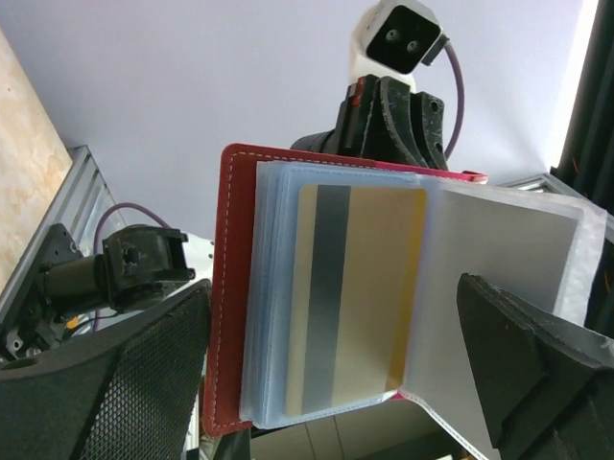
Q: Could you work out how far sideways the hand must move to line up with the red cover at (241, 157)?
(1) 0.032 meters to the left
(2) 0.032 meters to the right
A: (1)
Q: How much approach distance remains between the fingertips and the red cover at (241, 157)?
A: 0.019 meters
